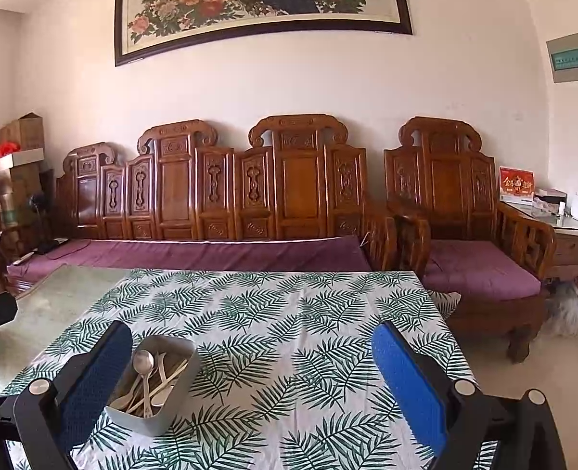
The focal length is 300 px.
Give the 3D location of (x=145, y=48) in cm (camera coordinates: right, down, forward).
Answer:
(-84.8, -117.6, 141.9)

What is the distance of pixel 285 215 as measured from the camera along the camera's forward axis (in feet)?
5.098

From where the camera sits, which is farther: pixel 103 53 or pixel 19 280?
pixel 103 53

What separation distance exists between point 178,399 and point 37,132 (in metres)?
2.356

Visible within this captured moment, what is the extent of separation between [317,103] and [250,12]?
0.673 m

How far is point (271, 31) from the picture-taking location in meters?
1.363

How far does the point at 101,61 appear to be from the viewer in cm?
146.2

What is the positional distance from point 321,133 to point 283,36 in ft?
1.994

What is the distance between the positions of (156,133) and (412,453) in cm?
182.8

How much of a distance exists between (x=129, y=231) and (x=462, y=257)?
1.846 m

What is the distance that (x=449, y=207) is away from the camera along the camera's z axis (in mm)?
1452

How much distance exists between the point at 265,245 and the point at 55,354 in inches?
42.77

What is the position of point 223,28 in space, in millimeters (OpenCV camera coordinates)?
(-333, -1184, 1367)

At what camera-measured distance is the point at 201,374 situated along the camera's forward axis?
509 mm

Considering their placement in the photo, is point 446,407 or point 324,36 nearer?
point 446,407

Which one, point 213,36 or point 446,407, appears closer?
point 446,407

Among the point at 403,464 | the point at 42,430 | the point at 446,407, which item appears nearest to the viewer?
the point at 42,430

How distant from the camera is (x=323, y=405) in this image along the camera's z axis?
0.445 meters

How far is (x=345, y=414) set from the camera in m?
0.420

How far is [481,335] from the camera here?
96.1 centimetres

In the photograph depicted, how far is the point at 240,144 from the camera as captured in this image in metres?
1.592

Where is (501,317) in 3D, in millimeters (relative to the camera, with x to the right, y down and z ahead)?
(872, 316, 937)

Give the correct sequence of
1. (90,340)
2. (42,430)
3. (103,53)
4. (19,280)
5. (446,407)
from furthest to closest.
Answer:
(103,53), (19,280), (90,340), (446,407), (42,430)
